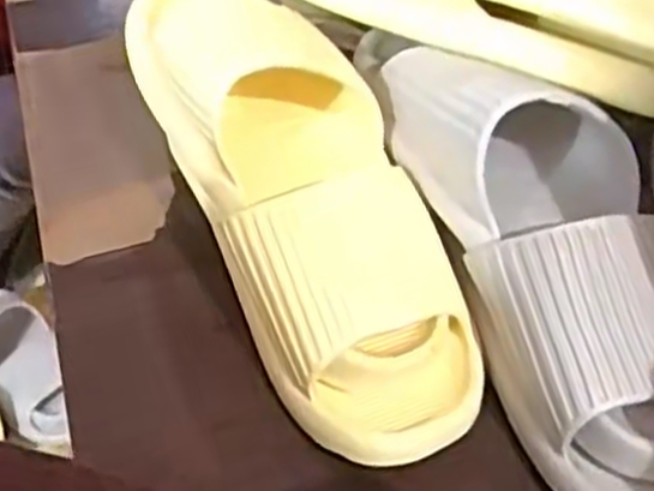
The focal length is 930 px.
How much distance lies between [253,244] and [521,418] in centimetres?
14.6

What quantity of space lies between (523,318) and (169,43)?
8.96 inches

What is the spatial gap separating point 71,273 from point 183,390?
0.091m

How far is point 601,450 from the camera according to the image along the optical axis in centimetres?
41.5

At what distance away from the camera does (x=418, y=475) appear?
41.7 centimetres

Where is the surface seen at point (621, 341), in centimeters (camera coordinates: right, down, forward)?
(12.9, 4.2, 42.4)

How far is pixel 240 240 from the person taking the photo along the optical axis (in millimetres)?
439

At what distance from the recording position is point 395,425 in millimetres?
422

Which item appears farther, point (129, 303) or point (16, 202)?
point (16, 202)

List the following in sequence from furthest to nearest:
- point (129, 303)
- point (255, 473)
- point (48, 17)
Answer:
point (48, 17) > point (129, 303) > point (255, 473)

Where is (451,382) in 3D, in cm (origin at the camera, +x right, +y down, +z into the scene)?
(5.7, 6.3, 43.7)

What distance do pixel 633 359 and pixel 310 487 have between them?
6.01 inches

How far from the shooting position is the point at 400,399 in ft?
1.397

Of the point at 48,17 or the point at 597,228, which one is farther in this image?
the point at 48,17

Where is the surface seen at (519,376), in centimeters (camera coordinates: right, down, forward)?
(8.8, 6.0, 43.7)

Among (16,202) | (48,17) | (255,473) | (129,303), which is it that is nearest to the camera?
(255,473)

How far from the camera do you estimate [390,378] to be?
42.7cm

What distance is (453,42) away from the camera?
1.618 ft

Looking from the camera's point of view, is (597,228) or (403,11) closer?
(597,228)

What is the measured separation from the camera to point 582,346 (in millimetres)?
428

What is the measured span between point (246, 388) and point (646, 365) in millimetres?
179

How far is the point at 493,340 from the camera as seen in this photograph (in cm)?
44.7

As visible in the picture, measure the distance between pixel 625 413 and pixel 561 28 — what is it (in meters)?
0.189
